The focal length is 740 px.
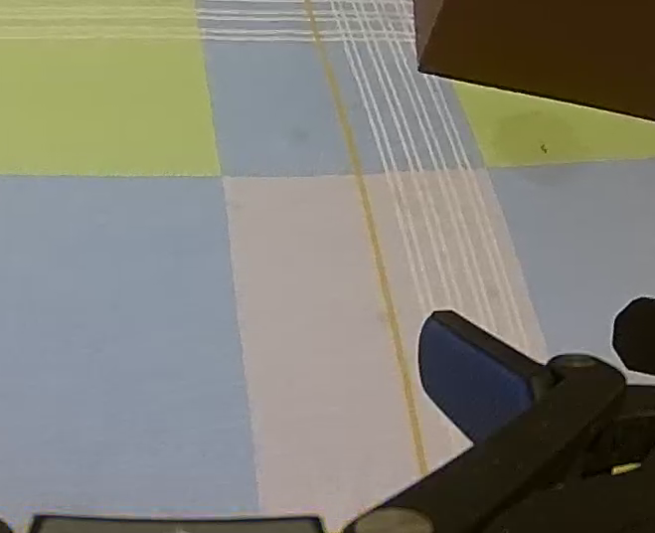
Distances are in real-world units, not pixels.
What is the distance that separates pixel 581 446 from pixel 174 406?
0.235 m

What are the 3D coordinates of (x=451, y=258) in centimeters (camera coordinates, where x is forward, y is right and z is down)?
(37.0, 6.2, -0.3)

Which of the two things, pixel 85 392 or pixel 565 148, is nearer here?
pixel 85 392

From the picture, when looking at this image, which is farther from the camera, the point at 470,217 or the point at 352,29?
the point at 352,29

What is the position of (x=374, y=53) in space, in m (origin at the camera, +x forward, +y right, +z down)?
(0.434, 0.030, -0.126)

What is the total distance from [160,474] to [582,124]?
0.322 metres

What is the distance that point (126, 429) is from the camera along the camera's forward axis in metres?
0.291

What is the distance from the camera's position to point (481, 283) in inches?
14.45

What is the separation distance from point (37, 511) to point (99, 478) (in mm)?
28

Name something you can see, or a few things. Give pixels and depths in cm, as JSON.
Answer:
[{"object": "checked tablecloth", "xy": [81, 121], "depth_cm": 36.1}]

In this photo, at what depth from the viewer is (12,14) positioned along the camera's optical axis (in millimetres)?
386

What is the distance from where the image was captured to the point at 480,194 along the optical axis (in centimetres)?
39.5

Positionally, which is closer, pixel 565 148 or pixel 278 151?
pixel 278 151

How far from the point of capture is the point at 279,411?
0.311m

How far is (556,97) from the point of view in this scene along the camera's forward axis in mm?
447

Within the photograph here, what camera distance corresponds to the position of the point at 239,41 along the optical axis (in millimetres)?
414

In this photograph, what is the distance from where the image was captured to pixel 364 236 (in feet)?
1.196
